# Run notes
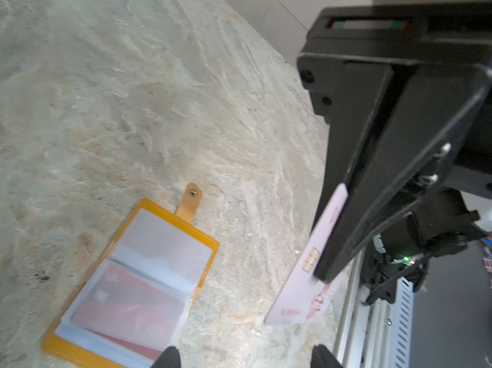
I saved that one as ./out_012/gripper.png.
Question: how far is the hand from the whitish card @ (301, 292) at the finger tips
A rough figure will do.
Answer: 0.03m

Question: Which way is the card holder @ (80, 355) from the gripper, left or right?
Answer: Left

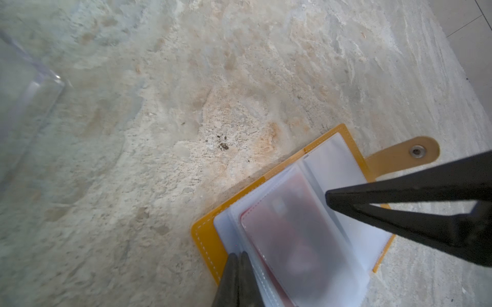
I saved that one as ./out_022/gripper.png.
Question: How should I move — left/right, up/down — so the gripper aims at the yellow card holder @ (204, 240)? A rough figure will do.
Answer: Left 0.02m; up 0.01m

